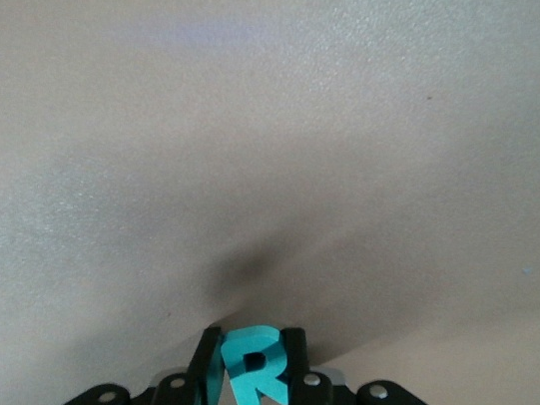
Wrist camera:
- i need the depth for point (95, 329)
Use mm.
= 156
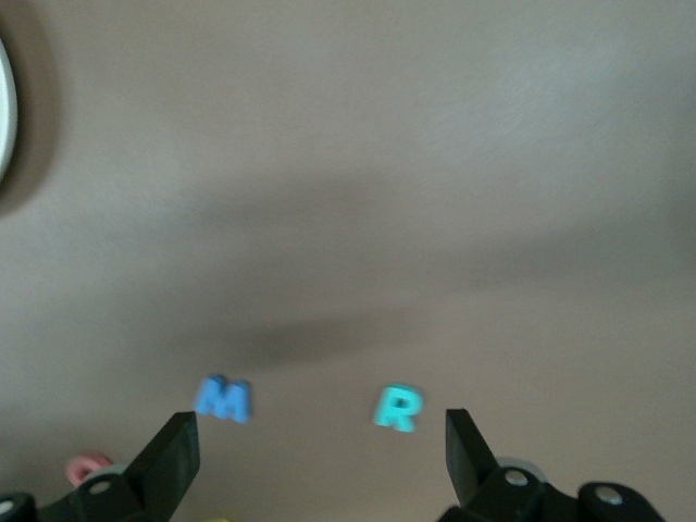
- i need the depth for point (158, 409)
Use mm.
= 332
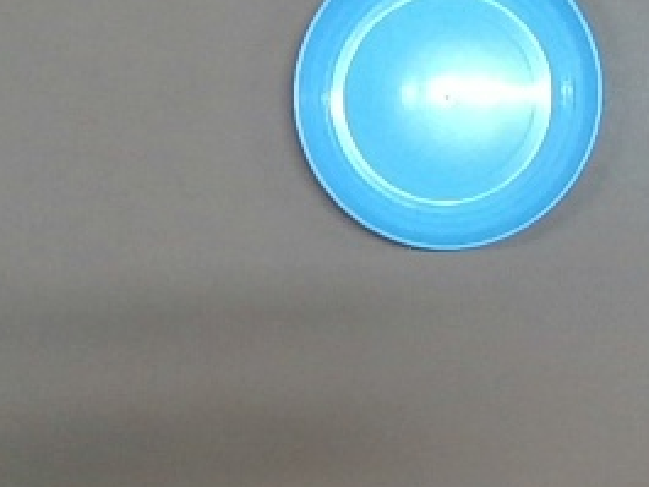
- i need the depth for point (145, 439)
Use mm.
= 671
